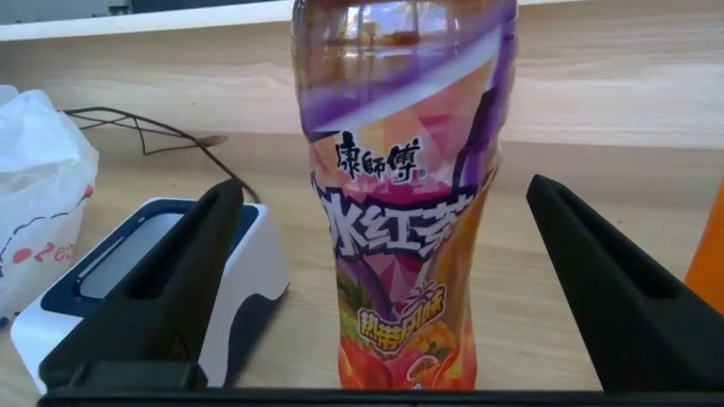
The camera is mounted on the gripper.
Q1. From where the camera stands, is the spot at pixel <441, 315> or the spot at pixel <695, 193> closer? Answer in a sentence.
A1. Between the spot at pixel <441, 315> and the spot at pixel <695, 193>, the one more in the foreground is the spot at pixel <441, 315>.

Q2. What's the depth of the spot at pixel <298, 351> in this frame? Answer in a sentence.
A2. The camera sees the spot at pixel <298, 351> at a depth of 21.2 cm.

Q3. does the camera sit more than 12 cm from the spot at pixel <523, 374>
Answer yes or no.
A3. yes

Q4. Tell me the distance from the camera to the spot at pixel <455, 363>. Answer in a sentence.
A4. The spot at pixel <455, 363> sits 14.5 cm from the camera.

